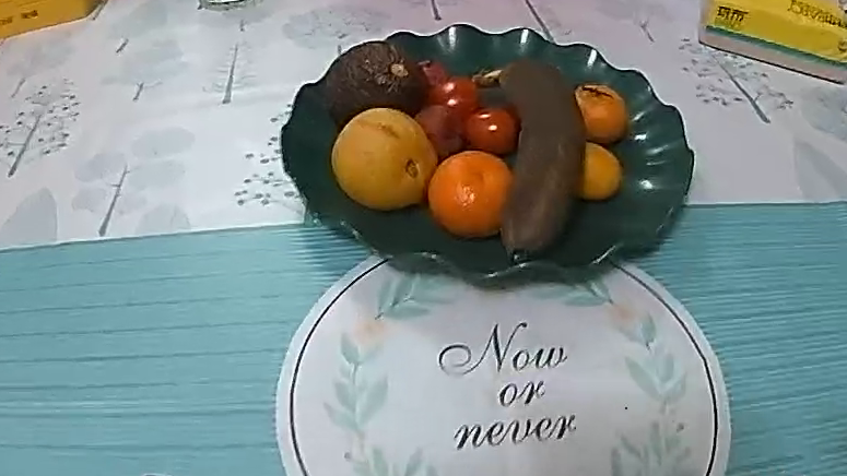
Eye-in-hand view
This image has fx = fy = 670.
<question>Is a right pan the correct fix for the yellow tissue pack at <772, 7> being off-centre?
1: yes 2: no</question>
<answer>1: yes</answer>
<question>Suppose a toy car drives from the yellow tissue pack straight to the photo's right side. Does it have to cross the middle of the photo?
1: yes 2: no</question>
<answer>2: no</answer>
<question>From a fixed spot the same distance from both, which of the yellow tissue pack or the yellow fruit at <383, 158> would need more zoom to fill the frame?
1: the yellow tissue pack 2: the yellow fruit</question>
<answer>2: the yellow fruit</answer>
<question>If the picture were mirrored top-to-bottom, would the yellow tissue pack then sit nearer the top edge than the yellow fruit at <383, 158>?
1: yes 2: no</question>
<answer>2: no</answer>
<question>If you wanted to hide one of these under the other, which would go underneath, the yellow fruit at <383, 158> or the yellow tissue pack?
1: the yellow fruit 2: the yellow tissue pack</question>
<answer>1: the yellow fruit</answer>
